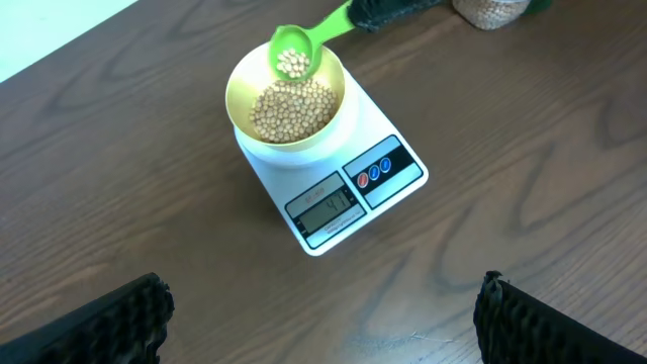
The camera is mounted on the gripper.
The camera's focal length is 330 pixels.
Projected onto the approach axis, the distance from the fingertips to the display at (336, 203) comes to 0.22 m.
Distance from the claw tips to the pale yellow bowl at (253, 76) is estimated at 0.30 m.
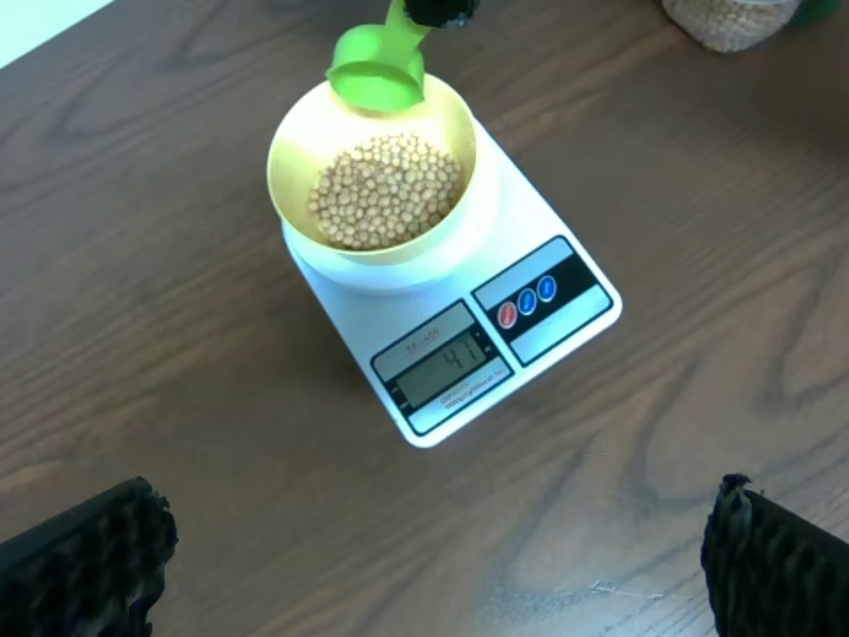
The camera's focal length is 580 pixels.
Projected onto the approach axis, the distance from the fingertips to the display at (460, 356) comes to 0.22 m.
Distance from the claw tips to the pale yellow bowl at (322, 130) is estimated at 0.30 m.
